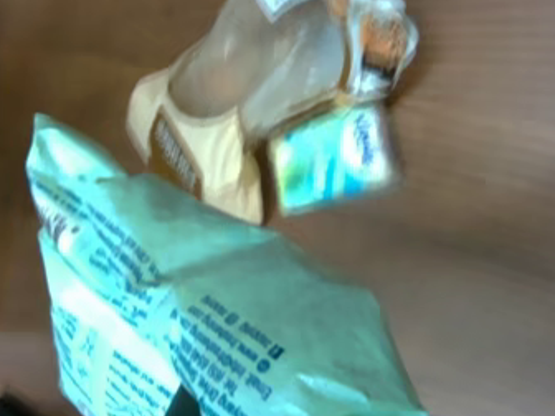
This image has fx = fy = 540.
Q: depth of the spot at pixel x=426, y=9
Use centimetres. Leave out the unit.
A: 32.2
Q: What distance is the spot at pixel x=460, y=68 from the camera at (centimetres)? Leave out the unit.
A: 31.4
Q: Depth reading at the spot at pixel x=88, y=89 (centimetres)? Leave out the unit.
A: 47.7
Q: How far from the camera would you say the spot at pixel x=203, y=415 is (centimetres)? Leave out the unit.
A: 7.6
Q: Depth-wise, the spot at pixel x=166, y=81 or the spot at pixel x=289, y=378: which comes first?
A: spot at pixel x=289, y=378
